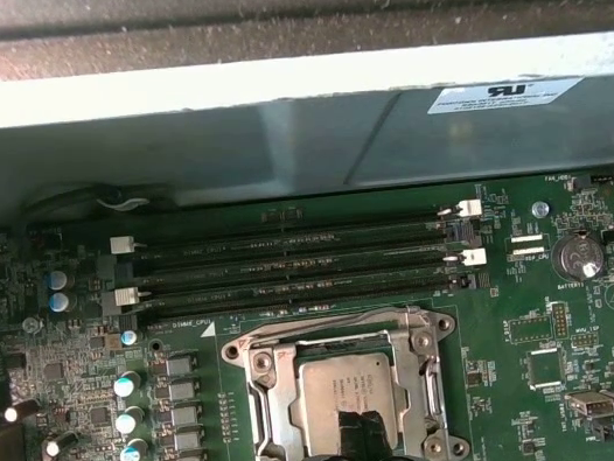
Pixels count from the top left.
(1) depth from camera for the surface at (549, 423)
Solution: roughly 20.0 centimetres
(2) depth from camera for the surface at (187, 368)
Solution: roughly 19.2 centimetres
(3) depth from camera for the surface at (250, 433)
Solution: roughly 19.7 centimetres
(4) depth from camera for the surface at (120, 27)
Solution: roughly 5.6 centimetres
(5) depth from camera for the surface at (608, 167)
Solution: roughly 20.6 centimetres
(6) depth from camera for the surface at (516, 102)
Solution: roughly 10.6 centimetres
